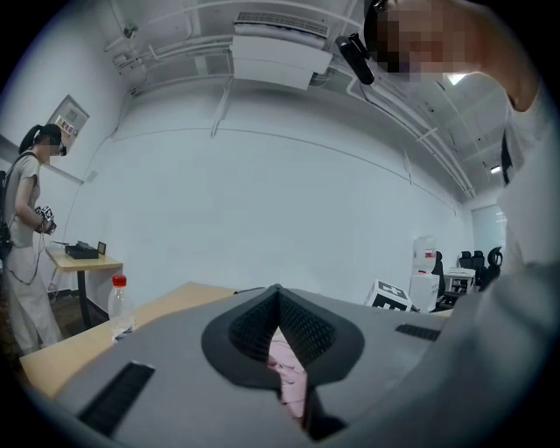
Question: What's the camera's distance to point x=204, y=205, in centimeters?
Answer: The camera is 98.7 cm from point x=204, y=205.

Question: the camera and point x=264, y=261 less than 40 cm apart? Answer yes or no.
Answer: No.

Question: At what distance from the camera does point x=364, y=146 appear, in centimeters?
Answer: It's 140.1 cm away.

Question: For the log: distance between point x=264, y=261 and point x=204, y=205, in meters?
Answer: Roughly 0.668 m in a straight line.

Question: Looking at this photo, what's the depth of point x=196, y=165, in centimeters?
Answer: It's roughly 101.7 cm from the lens.

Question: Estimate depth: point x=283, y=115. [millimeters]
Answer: Its depth is about 1273 mm.

